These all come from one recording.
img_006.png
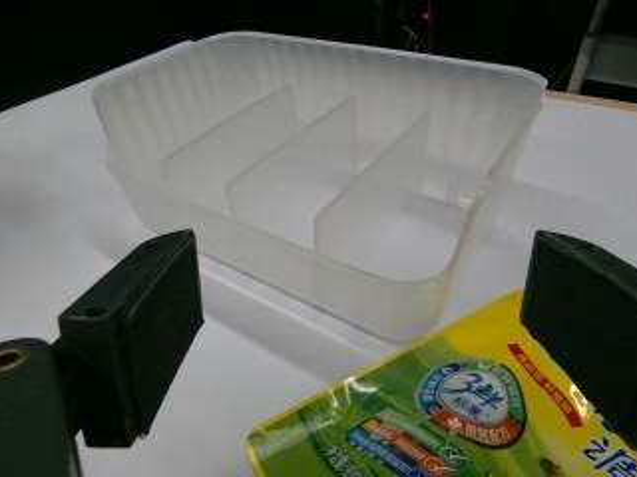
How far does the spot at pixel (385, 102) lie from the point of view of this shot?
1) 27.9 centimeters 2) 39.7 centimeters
1
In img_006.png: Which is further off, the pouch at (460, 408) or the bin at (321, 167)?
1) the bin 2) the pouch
1
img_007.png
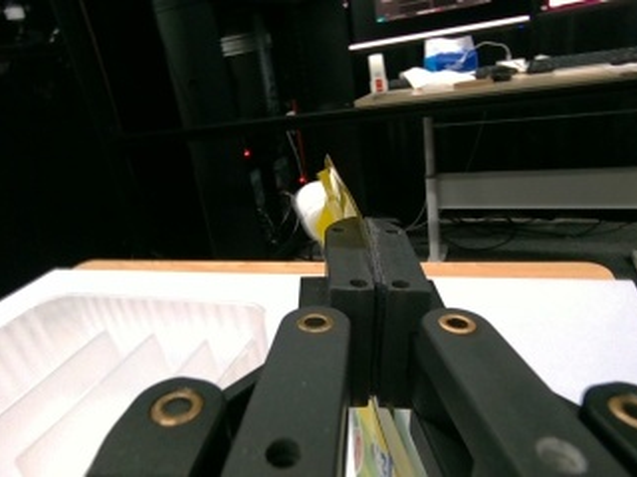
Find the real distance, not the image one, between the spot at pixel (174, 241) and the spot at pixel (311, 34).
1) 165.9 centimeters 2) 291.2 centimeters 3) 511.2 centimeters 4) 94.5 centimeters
4
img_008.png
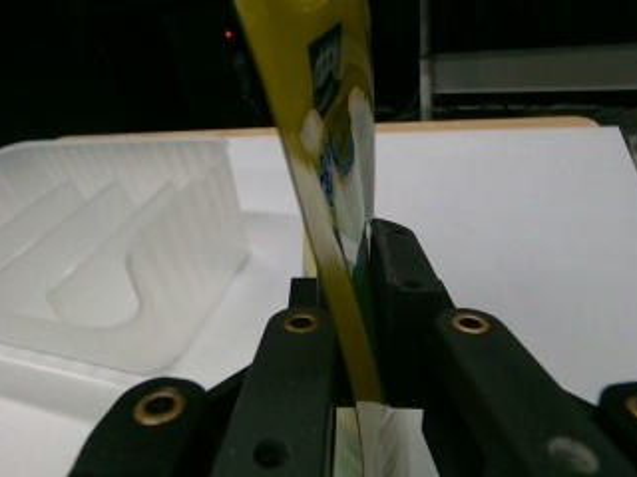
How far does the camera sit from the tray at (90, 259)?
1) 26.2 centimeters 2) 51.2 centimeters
1
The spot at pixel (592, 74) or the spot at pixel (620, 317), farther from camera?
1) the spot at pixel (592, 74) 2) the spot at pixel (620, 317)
1
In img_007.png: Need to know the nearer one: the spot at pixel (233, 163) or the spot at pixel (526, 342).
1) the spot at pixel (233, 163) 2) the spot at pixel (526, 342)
2
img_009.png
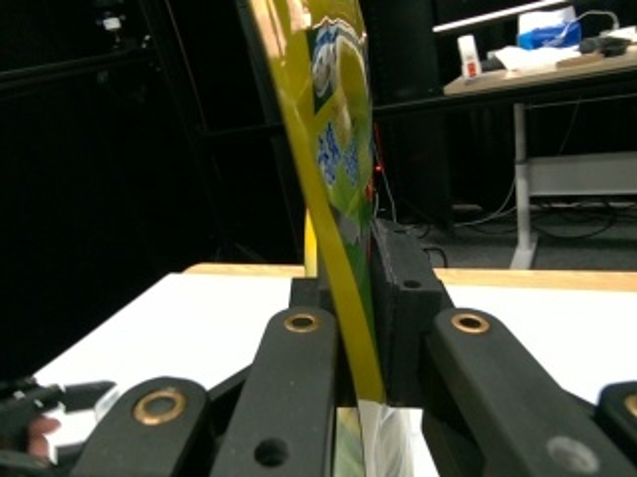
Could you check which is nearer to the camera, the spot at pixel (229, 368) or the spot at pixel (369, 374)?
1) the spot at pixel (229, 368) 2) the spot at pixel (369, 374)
2
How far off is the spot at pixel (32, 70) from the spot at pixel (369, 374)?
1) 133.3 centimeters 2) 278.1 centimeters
1
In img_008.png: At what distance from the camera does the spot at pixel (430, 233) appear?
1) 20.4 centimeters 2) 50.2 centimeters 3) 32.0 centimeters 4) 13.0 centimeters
3
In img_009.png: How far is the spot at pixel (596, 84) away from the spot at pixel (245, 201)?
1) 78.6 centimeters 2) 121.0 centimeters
2
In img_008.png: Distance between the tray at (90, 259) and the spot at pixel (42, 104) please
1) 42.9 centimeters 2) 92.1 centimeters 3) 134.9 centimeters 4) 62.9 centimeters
3
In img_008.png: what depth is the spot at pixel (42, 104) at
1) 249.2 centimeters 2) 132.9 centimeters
2
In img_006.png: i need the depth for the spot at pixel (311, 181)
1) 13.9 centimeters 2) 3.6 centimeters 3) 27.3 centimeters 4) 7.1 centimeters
3
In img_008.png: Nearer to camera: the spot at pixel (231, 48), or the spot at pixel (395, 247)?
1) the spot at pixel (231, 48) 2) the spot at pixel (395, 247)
2
